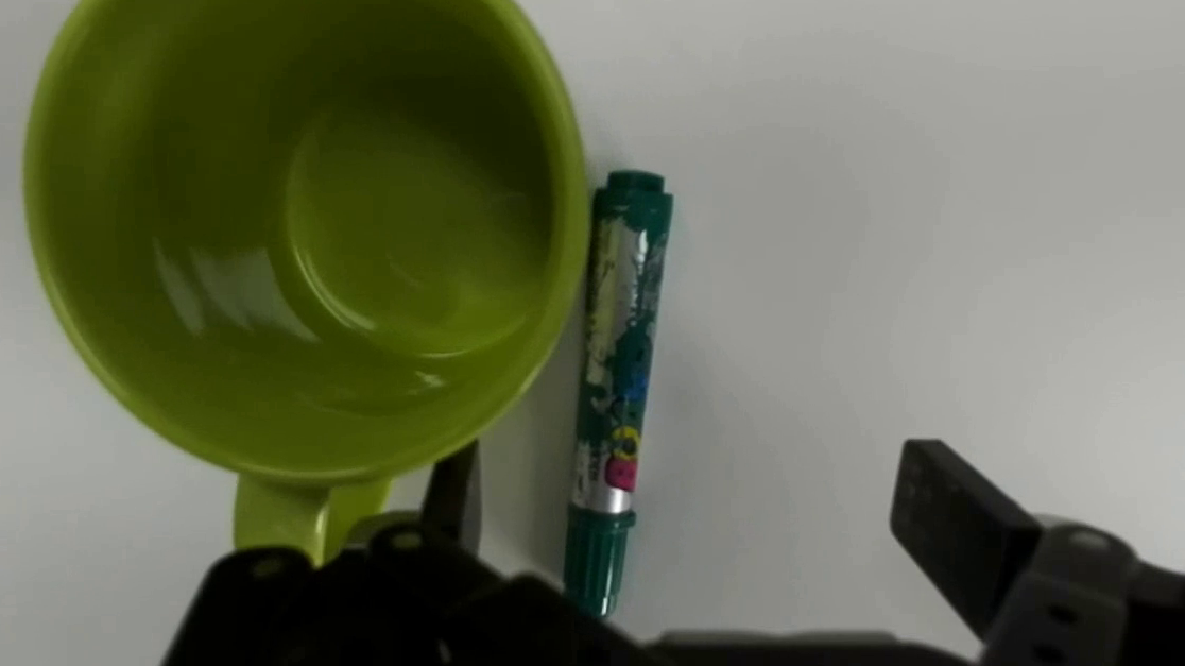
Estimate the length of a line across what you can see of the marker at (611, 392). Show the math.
Real span ≈ 1.8 cm
Edges: (578, 390), (647, 396)
Span in the image = √((647 − 578)² + (396 − 390)²) = 69 px
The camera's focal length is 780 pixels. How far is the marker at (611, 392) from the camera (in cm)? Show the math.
Distance from the camera = focal length × real span / span in the image = 780 × 1.8 / 69 = 20.3 cm
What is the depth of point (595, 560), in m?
0.21
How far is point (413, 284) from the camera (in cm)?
20.6
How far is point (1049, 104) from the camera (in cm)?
19.5
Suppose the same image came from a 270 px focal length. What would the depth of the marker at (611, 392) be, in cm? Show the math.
Distance from the camera = focal length × real span / span in the image = 270 × 1.8 / 69 = 7.0 cm
